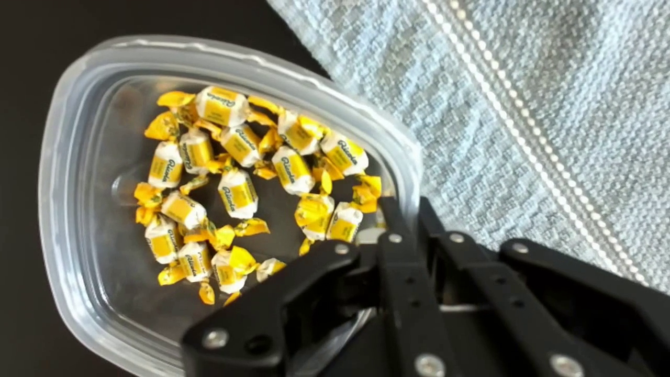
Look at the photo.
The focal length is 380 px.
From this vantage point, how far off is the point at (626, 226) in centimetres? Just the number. 19.5
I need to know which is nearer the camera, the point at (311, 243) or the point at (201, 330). point at (201, 330)
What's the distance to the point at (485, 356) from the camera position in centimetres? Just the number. 8.2
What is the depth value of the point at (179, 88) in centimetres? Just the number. 17.6
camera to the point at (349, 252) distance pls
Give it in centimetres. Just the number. 12.0
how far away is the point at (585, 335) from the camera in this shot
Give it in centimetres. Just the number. 10.5
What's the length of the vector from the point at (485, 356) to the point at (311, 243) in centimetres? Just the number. 12.8
